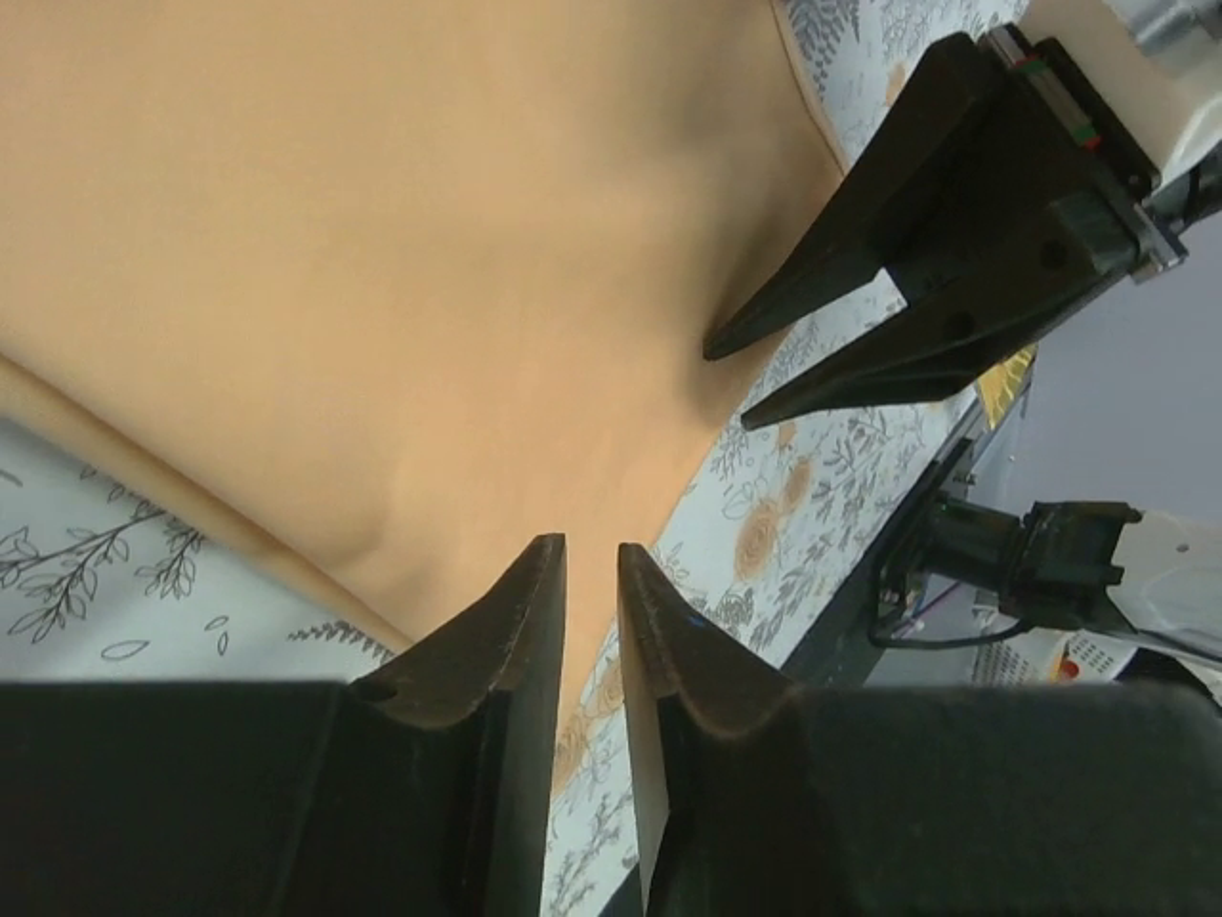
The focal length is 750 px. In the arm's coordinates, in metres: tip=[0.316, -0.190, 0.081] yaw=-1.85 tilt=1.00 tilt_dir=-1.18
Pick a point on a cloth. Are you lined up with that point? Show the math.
Cloth: pixel (367, 276)
Where the gripper would land if it went straight down: (404, 488)
Offset right in the picture ≈ -0.005 m
Offset up in the picture ≈ 0.052 m
Picture right, in the arm's axes = (cos(yaw), sin(yaw)) = (cos(-1.85), sin(-1.85)) = (-0.276, -0.961)
Picture up, in the arm's axes = (-sin(yaw), cos(yaw)) = (0.961, -0.276)
Move = offset right × picture right + offset up × picture up = -0.005 × (-0.276, -0.961) + 0.052 × (0.961, -0.276) = (0.051, -0.010) m
New position = tip + move = (0.316, -0.190) + (0.051, -0.010) = (0.367, -0.200) m
Length of the move = √(0.051² + (-0.010)²) = 0.052 m
Lined up (within 0.02 m)? 0.052 ≥ 0.02, so no
